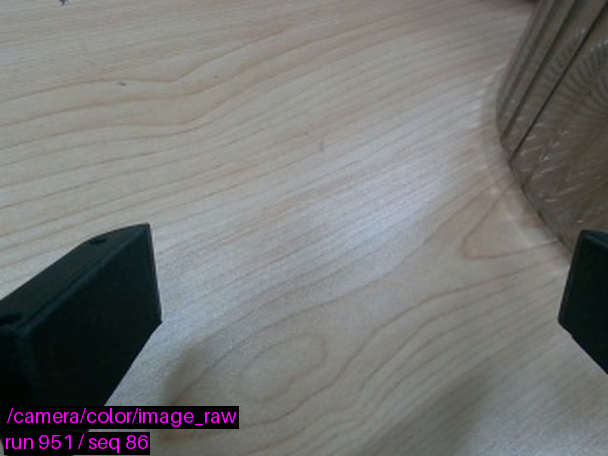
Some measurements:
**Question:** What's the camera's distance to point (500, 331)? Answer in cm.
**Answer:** 11.6 cm

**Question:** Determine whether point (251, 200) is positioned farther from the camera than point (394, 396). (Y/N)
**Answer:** Y

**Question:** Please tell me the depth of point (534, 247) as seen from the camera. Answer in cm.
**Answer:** 13.2 cm

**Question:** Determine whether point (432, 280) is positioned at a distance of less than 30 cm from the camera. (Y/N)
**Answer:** Y

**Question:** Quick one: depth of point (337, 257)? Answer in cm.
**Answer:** 12.6 cm

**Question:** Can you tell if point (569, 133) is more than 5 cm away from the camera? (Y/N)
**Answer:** Y

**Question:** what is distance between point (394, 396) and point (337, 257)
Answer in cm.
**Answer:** 4.2 cm

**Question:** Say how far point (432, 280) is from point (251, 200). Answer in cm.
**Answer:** 6.2 cm

